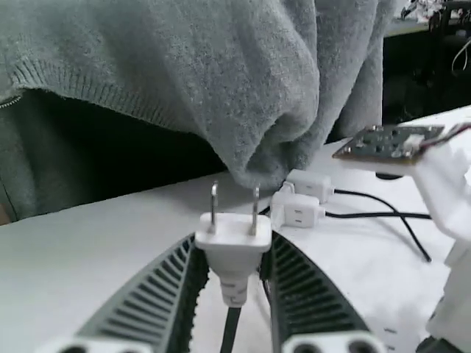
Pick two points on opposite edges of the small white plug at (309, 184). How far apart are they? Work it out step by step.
Actual size ≈ 5.5 cm
Opposite edges: (287, 175), (332, 193)
Apparent size = √((332 − 287)² + (193 − 175)²) = 48 px
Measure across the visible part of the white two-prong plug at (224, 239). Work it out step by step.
Actual size ≈ 2.4 cm
Opposite edges: (198, 229), (261, 254)
Apparent size = √((261 − 198)² + (254 − 229)²) = 68 px
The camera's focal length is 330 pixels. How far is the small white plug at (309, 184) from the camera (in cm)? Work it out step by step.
Distance from the camera = focal length × actual size / apparent size = 330 × 5.5 / 48 = 37.8 cm
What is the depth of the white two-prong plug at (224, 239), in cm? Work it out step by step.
Distance from the camera = focal length × actual size / apparent size = 330 × 2.4 / 68 = 11.6 cm
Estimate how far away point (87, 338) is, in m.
0.076
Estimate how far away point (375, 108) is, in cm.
51.5
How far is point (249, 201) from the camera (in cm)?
40.4
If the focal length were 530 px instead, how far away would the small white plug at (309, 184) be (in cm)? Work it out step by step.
Distance from the camera = focal length × actual size / apparent size = 530 × 5.5 / 48 = 60.7 cm
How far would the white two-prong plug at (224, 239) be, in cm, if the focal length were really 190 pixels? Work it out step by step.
Distance from the camera = focal length × actual size / apparent size = 190 × 2.4 / 68 = 6.7 cm
